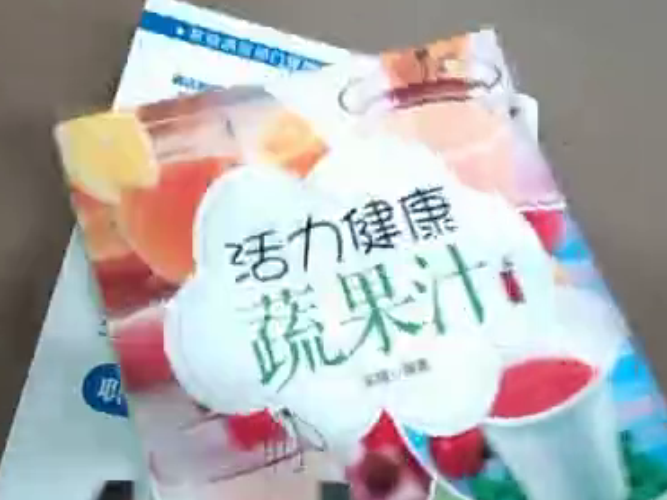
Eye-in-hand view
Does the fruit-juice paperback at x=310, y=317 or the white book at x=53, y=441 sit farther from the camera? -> the fruit-juice paperback
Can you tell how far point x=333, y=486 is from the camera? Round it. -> 14 cm
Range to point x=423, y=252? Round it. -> 27 cm
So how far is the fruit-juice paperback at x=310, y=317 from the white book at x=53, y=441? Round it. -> 10 cm
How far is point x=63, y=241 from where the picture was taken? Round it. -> 28 cm
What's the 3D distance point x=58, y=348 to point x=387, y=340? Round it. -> 11 cm
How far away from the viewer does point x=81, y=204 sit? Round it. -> 25 cm
